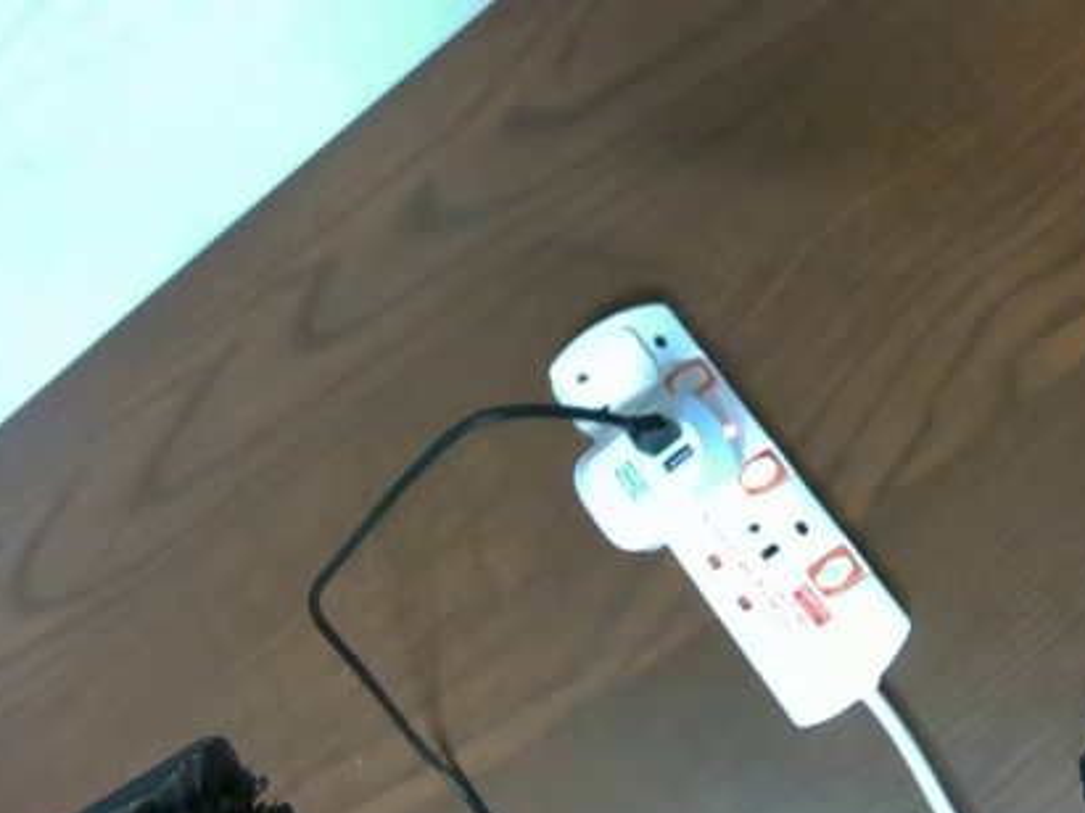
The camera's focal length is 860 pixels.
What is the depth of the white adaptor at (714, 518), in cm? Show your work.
Actual size ~ 20.5 cm
Edges: (576, 341), (855, 700)
Size in the image = sqrt((855 - 576)**2 + (700 - 341)**2) = 455 px
Depth = focal length * actual size / size in the image = 860 * 20.5 / 455 = 38.7 cm
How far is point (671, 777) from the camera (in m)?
0.40
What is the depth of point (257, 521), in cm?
47.3
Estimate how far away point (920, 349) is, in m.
0.40
